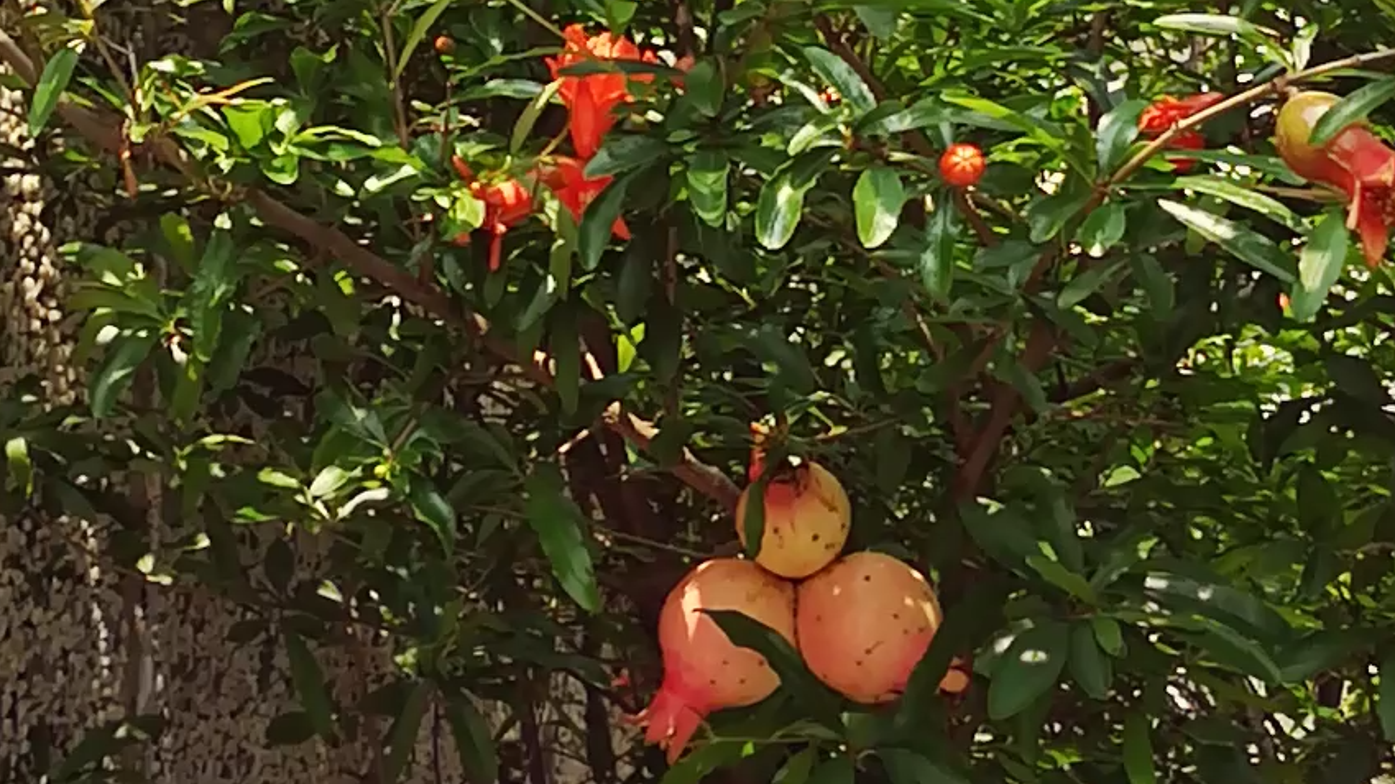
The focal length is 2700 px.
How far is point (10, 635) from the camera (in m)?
1.073
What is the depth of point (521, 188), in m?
0.935
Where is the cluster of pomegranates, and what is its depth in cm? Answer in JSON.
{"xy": [794, 604], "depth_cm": 94.3}
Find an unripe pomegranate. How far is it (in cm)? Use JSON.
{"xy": [712, 648], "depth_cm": 92.6}
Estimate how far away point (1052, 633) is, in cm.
87.4
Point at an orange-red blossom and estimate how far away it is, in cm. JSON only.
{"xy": [1364, 175], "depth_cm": 77.0}
